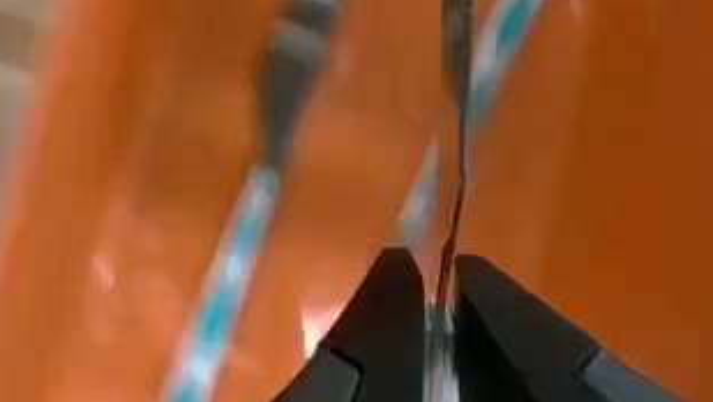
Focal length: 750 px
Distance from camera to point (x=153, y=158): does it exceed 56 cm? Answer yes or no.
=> no
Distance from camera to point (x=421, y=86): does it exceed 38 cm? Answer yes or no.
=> no
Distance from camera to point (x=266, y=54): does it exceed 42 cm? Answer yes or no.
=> no
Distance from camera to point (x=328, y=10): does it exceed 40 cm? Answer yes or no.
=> no
